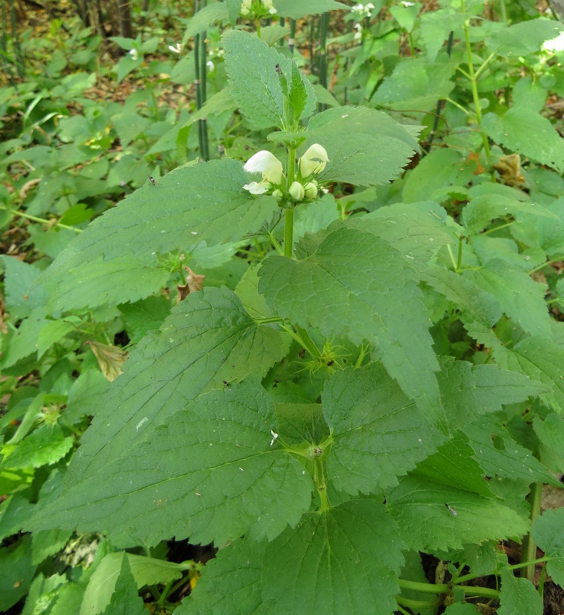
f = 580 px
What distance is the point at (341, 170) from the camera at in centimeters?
21.2 cm.
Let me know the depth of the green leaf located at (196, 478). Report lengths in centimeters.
18.0 cm.
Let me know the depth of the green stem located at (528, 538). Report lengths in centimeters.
26.9 cm.
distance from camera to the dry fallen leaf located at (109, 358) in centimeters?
33.8 cm.
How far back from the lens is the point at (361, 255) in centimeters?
19.0 cm.
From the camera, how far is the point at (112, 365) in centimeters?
33.6 cm.
